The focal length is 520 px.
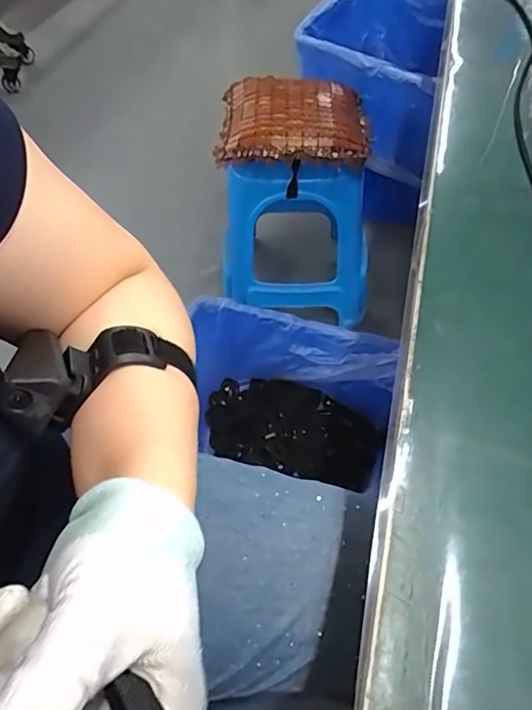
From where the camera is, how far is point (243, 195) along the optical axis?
1.083 metres

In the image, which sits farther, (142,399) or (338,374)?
(338,374)

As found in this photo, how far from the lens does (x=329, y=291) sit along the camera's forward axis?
1.224 meters

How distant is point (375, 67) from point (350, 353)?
0.579 meters

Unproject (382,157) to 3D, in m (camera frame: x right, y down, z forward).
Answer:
(0.273, -0.461, 1.224)

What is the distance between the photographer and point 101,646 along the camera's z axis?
5.88 inches

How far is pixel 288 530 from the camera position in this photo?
0.466 meters

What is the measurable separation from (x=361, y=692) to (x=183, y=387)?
0.169m

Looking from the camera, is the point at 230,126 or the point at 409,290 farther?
the point at 230,126

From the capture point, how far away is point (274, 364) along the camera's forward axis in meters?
1.102

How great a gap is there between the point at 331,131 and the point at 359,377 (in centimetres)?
46.2

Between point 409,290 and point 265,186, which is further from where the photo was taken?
point 265,186

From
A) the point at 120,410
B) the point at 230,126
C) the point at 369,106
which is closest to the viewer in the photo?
the point at 120,410

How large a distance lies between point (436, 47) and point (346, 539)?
1.177 m

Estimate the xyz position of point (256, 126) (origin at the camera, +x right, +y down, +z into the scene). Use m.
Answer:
(-0.017, -0.424, 0.972)

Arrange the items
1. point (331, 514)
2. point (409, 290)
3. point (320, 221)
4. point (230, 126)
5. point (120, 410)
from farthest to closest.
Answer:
point (320, 221)
point (230, 126)
point (331, 514)
point (409, 290)
point (120, 410)

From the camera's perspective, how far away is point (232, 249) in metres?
1.230

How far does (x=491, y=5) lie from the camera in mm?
768

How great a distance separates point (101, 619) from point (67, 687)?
0.019 m

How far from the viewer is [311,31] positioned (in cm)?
110.7

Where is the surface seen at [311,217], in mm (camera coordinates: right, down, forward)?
(121, -363, 1386)

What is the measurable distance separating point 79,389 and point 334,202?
2.886 feet

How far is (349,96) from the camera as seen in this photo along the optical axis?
1056 millimetres
